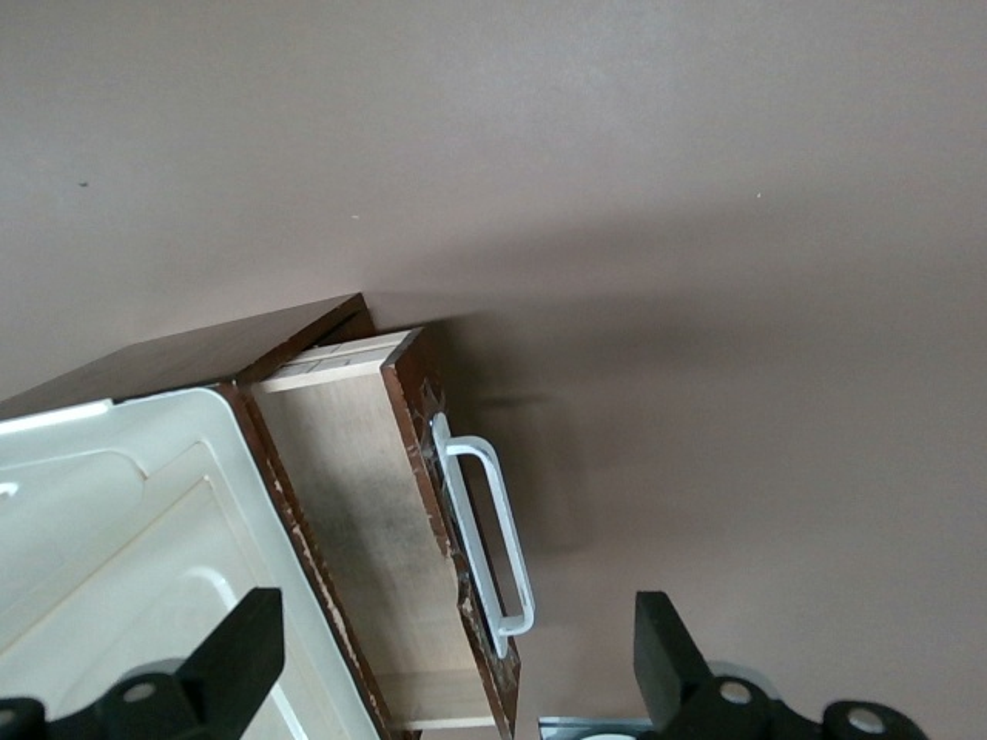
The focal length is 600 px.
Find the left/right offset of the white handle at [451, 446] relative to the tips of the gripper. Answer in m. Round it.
It's 0.02 m left.

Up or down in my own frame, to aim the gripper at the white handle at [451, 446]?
Move the gripper down.

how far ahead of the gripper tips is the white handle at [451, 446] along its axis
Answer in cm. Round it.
Roughly 24 cm.

